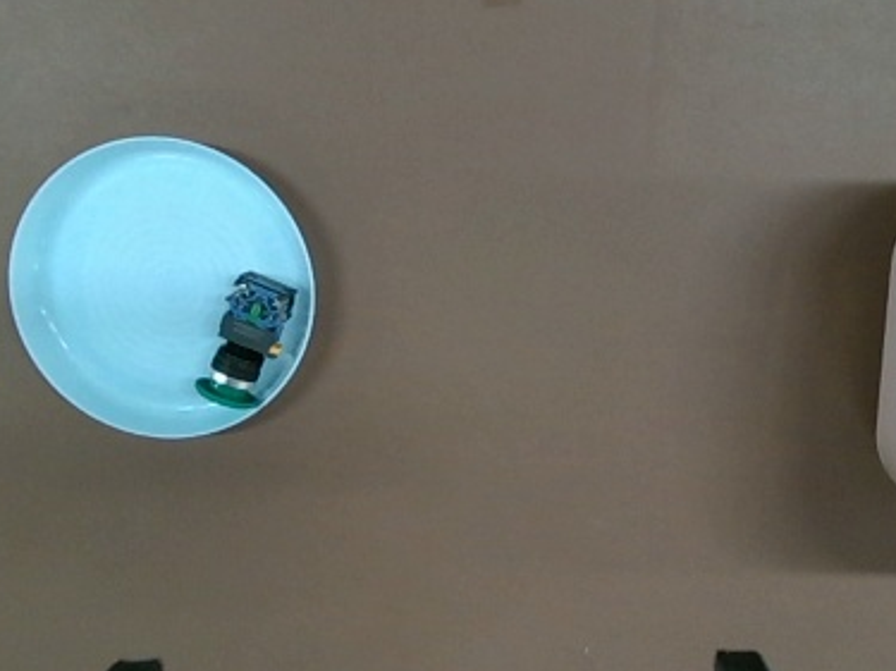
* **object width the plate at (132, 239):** 0.19 metres
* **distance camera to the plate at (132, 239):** 0.57 metres
